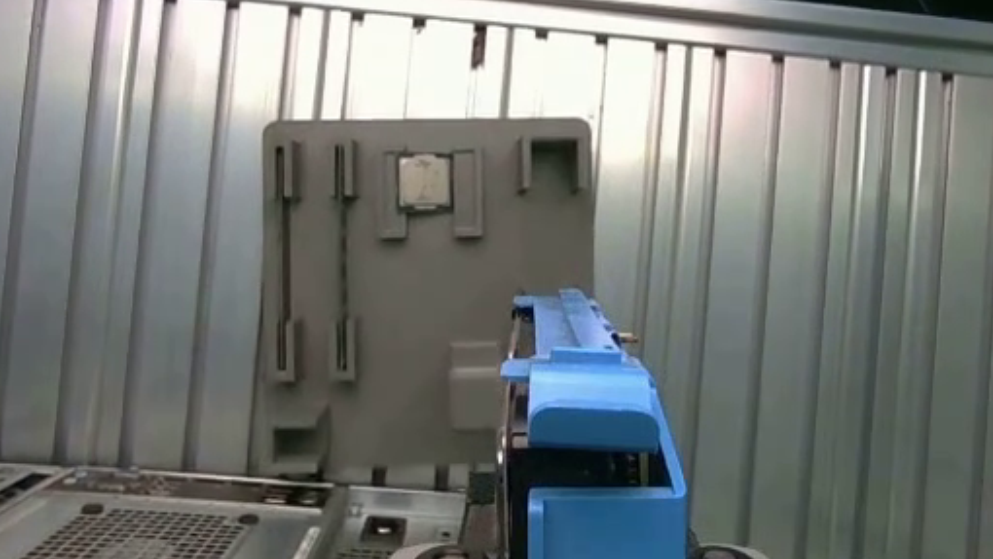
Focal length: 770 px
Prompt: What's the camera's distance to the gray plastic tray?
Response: About 48.6 centimetres

